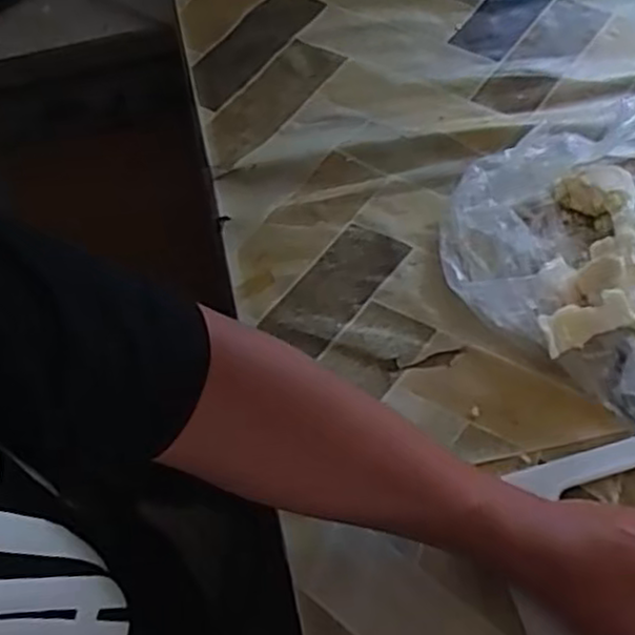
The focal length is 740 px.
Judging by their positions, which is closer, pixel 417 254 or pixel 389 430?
pixel 389 430

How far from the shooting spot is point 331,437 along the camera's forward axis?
41.1cm

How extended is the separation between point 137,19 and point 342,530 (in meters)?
0.696

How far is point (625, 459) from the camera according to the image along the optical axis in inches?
19.70

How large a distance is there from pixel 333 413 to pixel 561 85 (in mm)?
391

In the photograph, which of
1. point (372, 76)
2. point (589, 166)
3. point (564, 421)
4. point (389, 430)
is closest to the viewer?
point (389, 430)

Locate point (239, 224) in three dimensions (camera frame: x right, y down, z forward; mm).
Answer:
(-61, -73, 571)

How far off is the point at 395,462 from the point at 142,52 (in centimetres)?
68.3

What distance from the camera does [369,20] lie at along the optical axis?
0.661 m

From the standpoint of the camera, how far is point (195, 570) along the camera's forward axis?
76.8 cm

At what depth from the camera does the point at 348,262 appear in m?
0.562

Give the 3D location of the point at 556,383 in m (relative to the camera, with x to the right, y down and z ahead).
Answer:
(0.168, 0.046, 0.527)

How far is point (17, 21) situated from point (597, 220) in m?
0.742

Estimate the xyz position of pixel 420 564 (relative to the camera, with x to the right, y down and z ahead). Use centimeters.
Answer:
(6.5, 15.5, 48.2)

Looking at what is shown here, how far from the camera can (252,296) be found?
54.8cm

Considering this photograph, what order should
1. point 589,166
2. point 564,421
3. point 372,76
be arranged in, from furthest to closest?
point 372,76
point 589,166
point 564,421

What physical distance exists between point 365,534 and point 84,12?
72.9 centimetres

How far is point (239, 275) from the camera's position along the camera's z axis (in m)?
0.558

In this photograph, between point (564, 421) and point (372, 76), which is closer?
point (564, 421)

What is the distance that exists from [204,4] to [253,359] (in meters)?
0.426

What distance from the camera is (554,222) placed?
569 mm

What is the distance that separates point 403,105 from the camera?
62.1 cm

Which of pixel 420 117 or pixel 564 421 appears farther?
pixel 420 117
